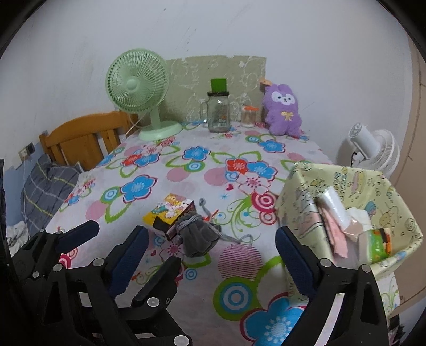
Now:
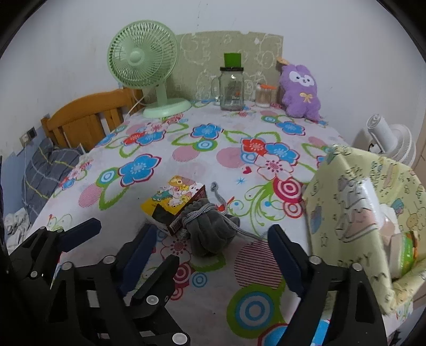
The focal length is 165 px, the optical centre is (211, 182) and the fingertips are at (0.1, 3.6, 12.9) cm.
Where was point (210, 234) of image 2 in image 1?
[198, 237]
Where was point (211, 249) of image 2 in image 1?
[199, 249]
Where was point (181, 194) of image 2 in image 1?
[175, 208]
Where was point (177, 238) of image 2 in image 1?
[173, 243]
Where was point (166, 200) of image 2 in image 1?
[163, 213]
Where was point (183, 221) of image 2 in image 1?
[177, 229]
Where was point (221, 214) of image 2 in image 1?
[207, 223]
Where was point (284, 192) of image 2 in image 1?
[261, 204]
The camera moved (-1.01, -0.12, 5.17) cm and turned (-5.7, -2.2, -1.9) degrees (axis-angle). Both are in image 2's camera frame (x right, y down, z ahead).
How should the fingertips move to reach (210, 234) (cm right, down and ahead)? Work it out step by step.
Same point in image 1: (198, 237)
Lens distortion: small
Corrected for the turn = (198, 237) rotated by (5.7, 2.2, 1.9) degrees = (203, 219)
Disparity in y = 219 - 234 = -15 px
Pixels from centre = 219 - 182 = 37 px
Depth = (focal length · move down - pixels from centre · move ahead) / disparity = (165 · (-0.12) - 37 · 5.17) / (-15) = (-19.8 - 191.29) / (-15) = -211.09 / (-15) = 14.1 cm
Right of the camera ≈ -0.1 cm
Down from the camera ≈ 4.6 cm
Offset = (right, down, depth) - fingertips = (-0.1, 4.6, 14.1) - (0.1, 3.6, 12.9) = (-0.2, 1.0, 1.2) cm
If I closed now, would that point be between the fingertips? maybe
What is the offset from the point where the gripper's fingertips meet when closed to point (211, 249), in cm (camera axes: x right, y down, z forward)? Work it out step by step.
Same point in image 1: (199, 249)
Lens distortion: too large to triangulate
Depth ≈ 14.5 cm
Right of the camera ≈ -0.1 cm
Down from the camera ≈ 6.2 cm
Offset = (right, down, depth) - fingertips = (-0.1, 6.2, 14.5) - (0.1, 3.6, 12.9) = (-0.2, 2.6, 1.6) cm
If I closed now, would that point be between the fingertips? no
